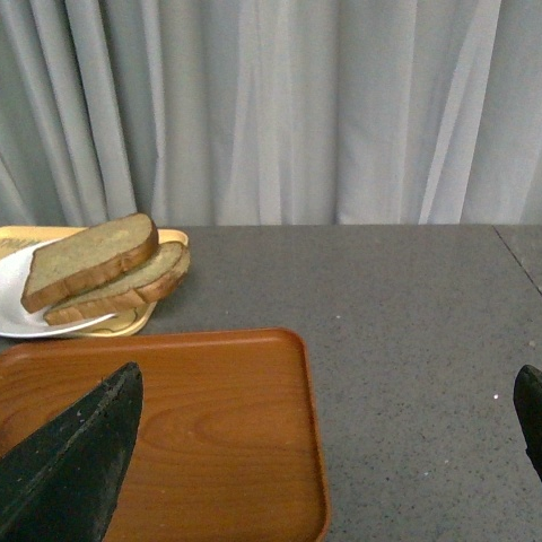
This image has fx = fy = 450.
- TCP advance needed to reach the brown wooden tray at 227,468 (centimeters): 14.8
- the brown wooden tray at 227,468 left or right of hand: left
